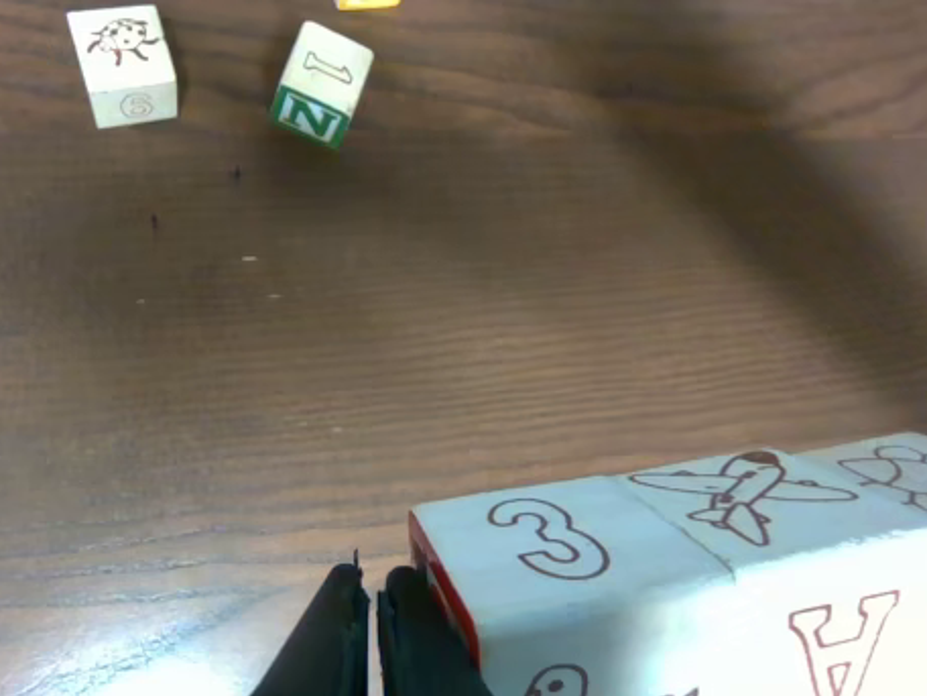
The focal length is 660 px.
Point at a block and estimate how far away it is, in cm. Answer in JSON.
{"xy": [120, 43], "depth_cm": 22.7}
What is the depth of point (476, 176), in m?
0.297
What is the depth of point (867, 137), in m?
0.374
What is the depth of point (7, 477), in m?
0.228
